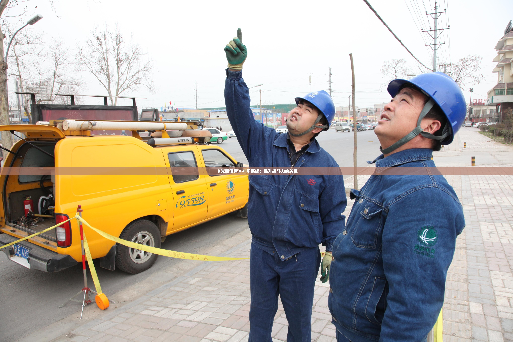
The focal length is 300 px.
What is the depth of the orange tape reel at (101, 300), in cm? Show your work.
Edge pixels: (97, 294), (105, 308)
Actual span ~ 19.8 cm
Apparent span = sqrt((105 - 97)**2 + (308 - 294)**2) = 16 px
Distance from the camera = focal length * actual span / apparent span = 300 * 19.8 / 16 = 371.2 cm
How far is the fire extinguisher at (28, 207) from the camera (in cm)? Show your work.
Edge pixels: (27, 195), (25, 216)
Actual span ~ 34.1 cm
Apparent span = sqrt((27 - 25)**2 + (216 - 195)**2) = 21 px
Distance from the camera = focal length * actual span / apparent span = 300 * 34.1 / 21 = 487.1 cm
